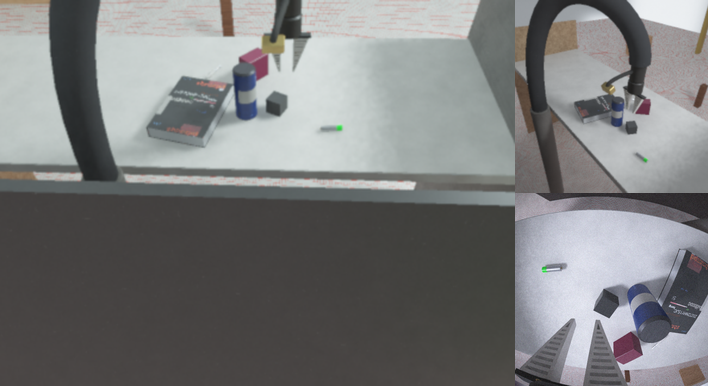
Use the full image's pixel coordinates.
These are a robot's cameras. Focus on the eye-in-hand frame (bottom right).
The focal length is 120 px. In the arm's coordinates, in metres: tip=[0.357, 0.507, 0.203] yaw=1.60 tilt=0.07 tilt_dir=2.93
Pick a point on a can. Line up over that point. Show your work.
Can: at (648, 314)
Spot straight below the gripper: (598, 283)
Gap right in the image ≈ 0.080 m
Gap up in the image ≈ -0.003 m
Image right, in the arm's axes = (cos(yaw), sin(yaw)) = (cos(1.60), sin(1.60)) = (-0.029, 1.000)
Image up, in the arm's axes = (-sin(yaw), cos(yaw)) = (-1.000, -0.029)
Move = gap right × image right + gap up × image up = 0.080 × (-0.029, 1.000) + (-0.003) × (-1.000, -0.029) = (0.001, 0.080) m
Goal = tip + move = (0.357, 0.507) + (0.001, 0.080) = (0.358, 0.587) m
Distance to move = √(0.001² + 0.080²) = 0.080 m
Already lined up (within 0.02 m)? 0.080 ≥ 0.02, so no
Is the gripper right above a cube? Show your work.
Cube: at (606, 303)
Spot straight below the gripper: (598, 283)
Gap right in the image ≈ 0.020 m
Gap up in the image ≈ -0.031 m
Image right, in the arm's axes = (cos(yaw), sin(yaw)) = (cos(1.60), sin(1.60)) = (-0.029, 1.000)
Image up, in the arm's axes = (-sin(yaw), cos(yaw)) = (-1.000, -0.029)
Move = gap right × image right + gap up × image up = 0.020 × (-0.029, 1.000) + (-0.031) × (-1.000, -0.029) = (0.030, 0.021) m
Goal = tip + move = (0.357, 0.507) + (0.030, 0.021) = (0.387, 0.528) m
Distance to move = √(0.030² + 0.021²) = 0.037 m
Lined up (within 0.02 m)? 0.037 ≥ 0.02, so no
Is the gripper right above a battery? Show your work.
Battery: at (552, 268)
Spot straight below the gripper: (598, 283)
Gap right in the image ≈ -0.103 m
Gap up in the image ≈ 0.039 m
Image right, in the arm's axes = (cos(yaw), sin(yaw)) = (cos(1.60), sin(1.60)) = (-0.029, 1.000)
Image up, in the arm's axes = (-sin(yaw), cos(yaw)) = (-1.000, -0.029)
Move = gap right × image right + gap up × image up = -0.103 × (-0.029, 1.000) + 0.039 × (-1.000, -0.029) = (-0.036, -0.104) m
Goal = tip + move = (0.357, 0.507) + (-0.036, -0.104) = (0.321, 0.403) m
Distance to move = √((-0.036)² + (-0.104)²) = 0.110 m
Lined up (within 0.02 m)? 0.110 ≥ 0.02, so no
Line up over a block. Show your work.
Block: at (627, 348)
Spot straight below the gripper: (598, 283)
Gap right in the image ≈ 0.071 m
Gap up in the image ≈ -0.157 m
Image right, in the arm's axes = (cos(yaw), sin(yaw)) = (cos(1.60), sin(1.60)) = (-0.029, 1.000)
Image up, in the arm's axes = (-sin(yaw), cos(yaw)) = (-1.000, -0.029)
Move = gap right × image right + gap up × image up = 0.071 × (-0.029, 1.000) + (-0.157) × (-1.000, -0.029) = (0.155, 0.076) m
Goal = tip + move = (0.357, 0.507) + (0.155, 0.076) = (0.512, 0.583) m
Distance to move = √(0.155² + 0.076²) = 0.173 m
Already lined up (within 0.02 m)? 0.173 ≥ 0.02, so no
